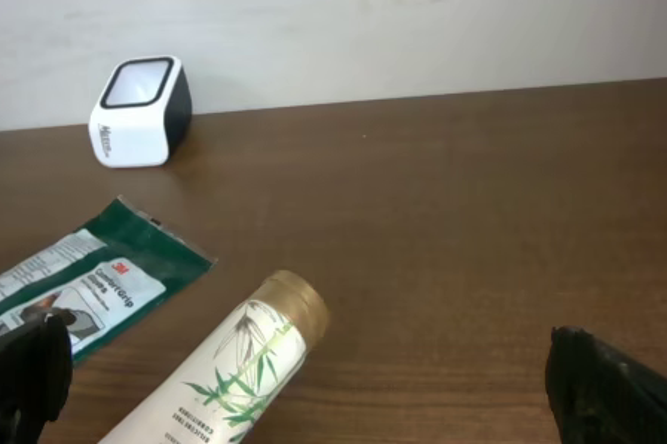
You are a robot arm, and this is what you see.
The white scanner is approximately 11.6 cm in width.
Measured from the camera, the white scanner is 51.6 cm away.
